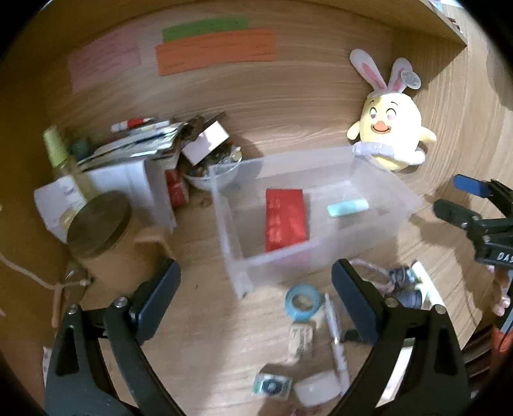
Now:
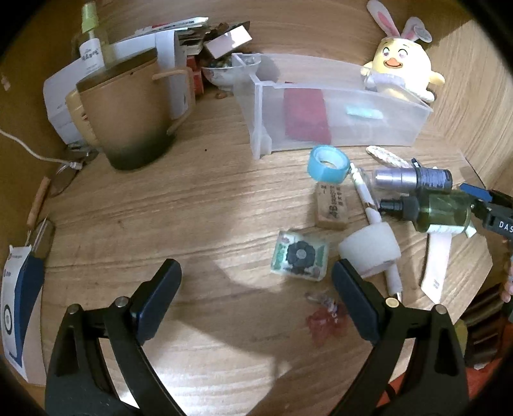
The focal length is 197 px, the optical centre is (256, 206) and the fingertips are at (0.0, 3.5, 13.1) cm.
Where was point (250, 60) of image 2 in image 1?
[227, 172]
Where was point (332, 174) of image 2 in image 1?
[303, 315]
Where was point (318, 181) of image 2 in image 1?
[292, 321]
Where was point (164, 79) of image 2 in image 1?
[144, 243]
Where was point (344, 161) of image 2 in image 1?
[316, 298]
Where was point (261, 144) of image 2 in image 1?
[242, 285]
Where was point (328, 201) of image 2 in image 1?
[297, 344]
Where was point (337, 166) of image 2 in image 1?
[309, 307]
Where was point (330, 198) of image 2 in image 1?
[299, 341]
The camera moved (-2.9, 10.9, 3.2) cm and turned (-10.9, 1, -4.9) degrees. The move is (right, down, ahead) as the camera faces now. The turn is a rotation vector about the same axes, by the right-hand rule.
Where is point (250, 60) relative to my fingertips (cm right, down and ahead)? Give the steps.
Same point in image 1: (227, 172)
Lens distortion: too large to triangulate
Depth ≈ 23.1 cm
Right of the camera ≈ -0.8 cm
Down from the camera ≈ -21.5 cm
From the fingertips = (right, down, depth) - fingertips = (-0.8, -21.5, 23.1) - (0.0, 3.5, 13.1) = (-0.8, -25.0, 10.0) cm
Between the fingers? no
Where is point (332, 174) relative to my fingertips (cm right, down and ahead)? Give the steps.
Same point in image 1: (303, 315)
Lens distortion: too large to triangulate
Depth ≈ 16.3 cm
Right of the camera ≈ 6.6 cm
Down from the camera ≈ -2.9 cm
From the fingertips = (right, down, depth) - fingertips = (6.6, -2.9, 16.3) - (0.0, 3.5, 13.1) = (6.6, -6.4, 3.2) cm
Between the fingers? no
